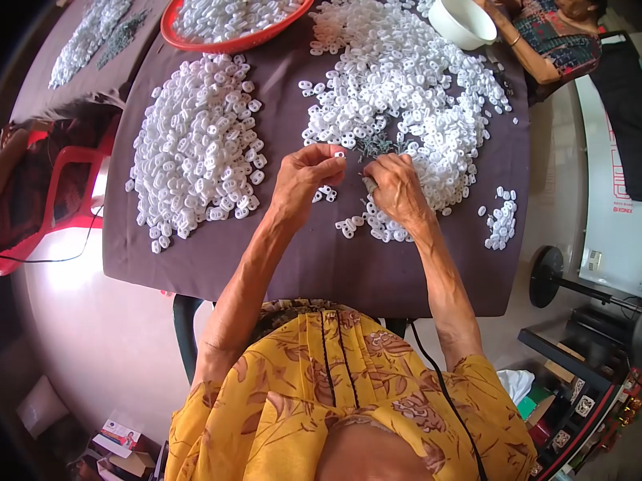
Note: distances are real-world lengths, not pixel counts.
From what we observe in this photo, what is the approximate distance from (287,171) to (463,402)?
1.113 ft

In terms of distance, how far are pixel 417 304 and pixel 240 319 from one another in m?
0.310

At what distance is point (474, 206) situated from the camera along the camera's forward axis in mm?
420

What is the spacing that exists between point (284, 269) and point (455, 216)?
33.5cm

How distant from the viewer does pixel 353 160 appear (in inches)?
14.92

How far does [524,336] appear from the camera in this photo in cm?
105.1

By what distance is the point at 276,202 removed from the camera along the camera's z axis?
0.921ft

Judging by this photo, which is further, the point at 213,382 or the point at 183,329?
the point at 183,329

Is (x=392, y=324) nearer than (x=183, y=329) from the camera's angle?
No

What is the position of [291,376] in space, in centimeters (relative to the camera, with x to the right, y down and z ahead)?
(-3.5, 14.6, 23.6)

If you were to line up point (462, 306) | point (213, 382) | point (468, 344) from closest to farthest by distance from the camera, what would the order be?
point (213, 382), point (468, 344), point (462, 306)

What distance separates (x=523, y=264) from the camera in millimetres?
1056

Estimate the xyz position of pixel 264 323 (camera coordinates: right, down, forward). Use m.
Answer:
(-0.088, 0.127, 0.357)

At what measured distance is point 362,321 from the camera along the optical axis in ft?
1.108

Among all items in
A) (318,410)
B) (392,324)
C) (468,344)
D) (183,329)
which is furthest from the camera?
(392,324)

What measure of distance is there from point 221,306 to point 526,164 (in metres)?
0.689

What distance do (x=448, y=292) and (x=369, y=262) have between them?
0.459ft

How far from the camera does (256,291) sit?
31.1cm

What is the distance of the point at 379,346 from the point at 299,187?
0.222 m

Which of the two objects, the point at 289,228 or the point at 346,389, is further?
the point at 289,228

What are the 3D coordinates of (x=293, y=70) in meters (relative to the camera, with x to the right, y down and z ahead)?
(-0.052, -0.287, 0.342)

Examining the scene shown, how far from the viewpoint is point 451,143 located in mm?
370

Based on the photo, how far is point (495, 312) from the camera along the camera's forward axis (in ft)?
1.521
